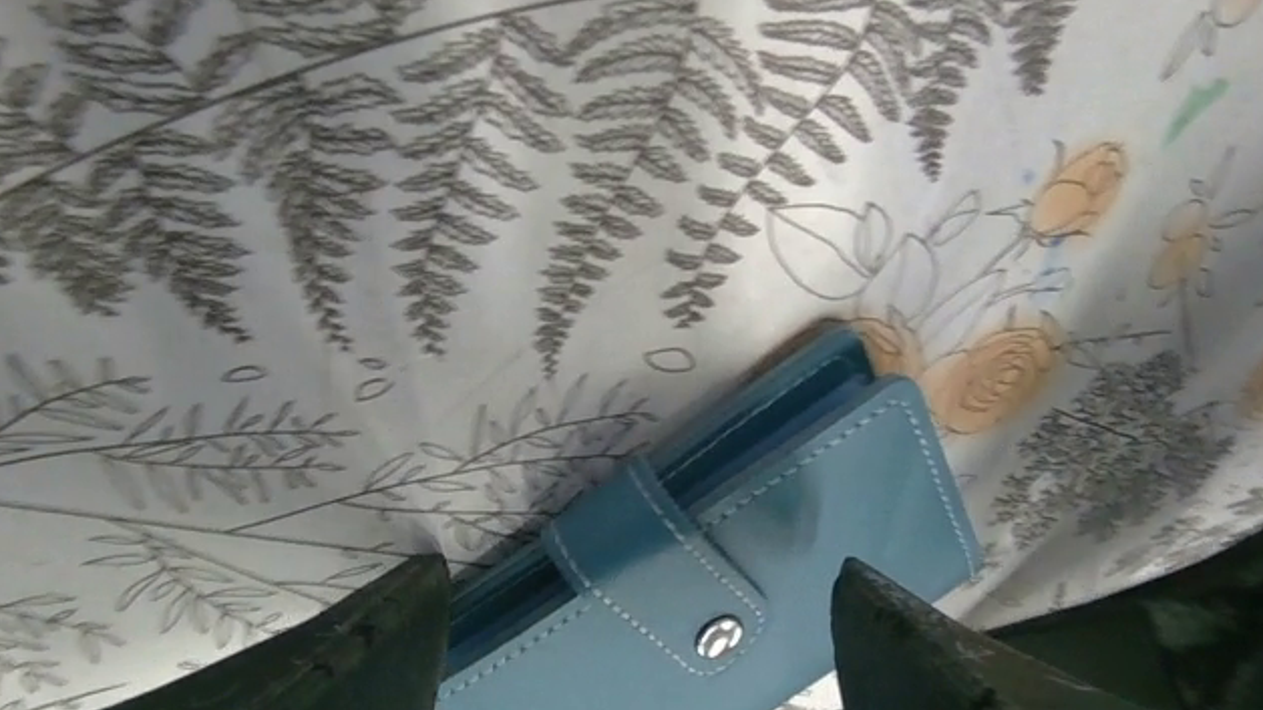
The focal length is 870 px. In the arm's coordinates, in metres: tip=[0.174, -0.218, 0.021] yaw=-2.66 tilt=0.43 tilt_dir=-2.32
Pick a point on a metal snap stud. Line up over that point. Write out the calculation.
Metal snap stud: pixel (720, 634)
Going straight down, the gripper lands at: (633, 572)
Error right in the image ≈ 0.016 m
Error up in the image ≈ -0.017 m
Image right, in the arm's axes = (cos(yaw), sin(yaw)) = (cos(-2.66), sin(-2.66)) = (-0.886, -0.463)
Image up, in the arm's axes = (-sin(yaw), cos(yaw)) = (0.463, -0.886)
Move = error right × image right + error up × image up = 0.016 × (-0.886, -0.463) + (-0.017) × (0.463, -0.886) = (-0.022, 0.008) m
Goal = tip + move = (0.174, -0.218) + (-0.022, 0.008) = (0.152, -0.210) m
Distance to move = √((-0.022)² + 0.008²) = 0.023 m
Lined up before moving (within 0.02 m)? 0.023 ≥ 0.02, so no
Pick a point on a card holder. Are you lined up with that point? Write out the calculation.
Card holder: pixel (644, 630)
Going straight down, the gripper lands at: (633, 572)
Error right in the image ≈ 0.001 m
Error up in the image ≈ -0.012 m
Image right, in the arm's axes = (cos(yaw), sin(yaw)) = (cos(-2.66), sin(-2.66)) = (-0.886, -0.463)
Image up, in the arm's axes = (-sin(yaw), cos(yaw)) = (0.463, -0.886)
Move = error right × image right + error up × image up = 0.001 × (-0.886, -0.463) + (-0.012) × (0.463, -0.886) = (-0.006, 0.010) m
Goal = tip + move = (0.174, -0.218) + (-0.006, 0.010) = (0.168, -0.208) m
Distance to move = √((-0.006)² + 0.010²) = 0.012 m
Lined up (within 0.02 m)? 0.012 < 0.02, so yes
